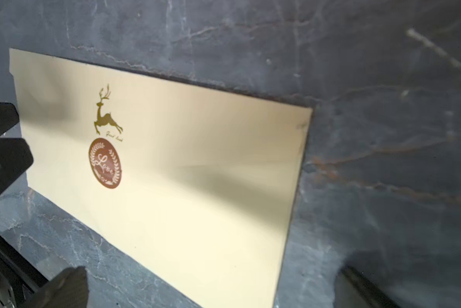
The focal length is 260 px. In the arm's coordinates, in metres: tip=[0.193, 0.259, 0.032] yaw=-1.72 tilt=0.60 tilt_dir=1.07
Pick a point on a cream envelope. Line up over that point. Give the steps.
Cream envelope: at (179, 182)
Spot straight below the gripper: (244, 239)
Gap right in the image ≈ -0.036 m
Gap up in the image ≈ 0.017 m
Image right, in the arm's axes = (cos(yaw), sin(yaw)) = (cos(-1.72), sin(-1.72)) = (-0.149, -0.989)
Image up, in the arm's axes = (-sin(yaw), cos(yaw)) = (0.989, -0.149)
Move = gap right × image right + gap up × image up = -0.036 × (-0.149, -0.989) + 0.017 × (0.989, -0.149) = (0.022, 0.033) m
New position = tip + move = (0.193, 0.259) + (0.022, 0.033) = (0.215, 0.292) m
Distance to move = √(0.022² + 0.033²) = 0.040 m
Lined up to begin with (within 0.02 m)? 0.040 ≥ 0.02, so no
